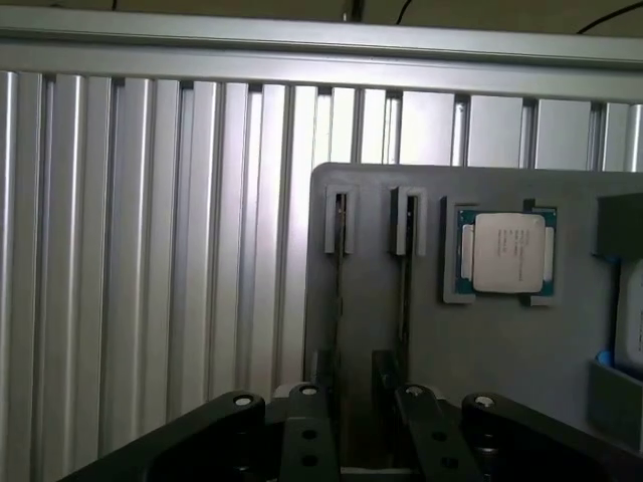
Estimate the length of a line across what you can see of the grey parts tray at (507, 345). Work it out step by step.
True size: about 17.3 cm
Edges: (306, 304), (611, 312)
Apparent size = sqrt((611 - 306)^2 + (312 - 304)^2) = 305 px
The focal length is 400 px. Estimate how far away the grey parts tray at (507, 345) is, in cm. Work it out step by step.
Distance = focal length * true size / apparent size = 400 * 17.3 / 305 = 22.7 cm
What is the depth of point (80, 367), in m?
0.23
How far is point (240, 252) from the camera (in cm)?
23.2
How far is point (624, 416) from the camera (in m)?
0.20
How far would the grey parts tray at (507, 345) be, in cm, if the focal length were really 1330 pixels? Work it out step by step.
Distance = focal length * true size / apparent size = 1330 * 17.3 / 305 = 75.4 cm
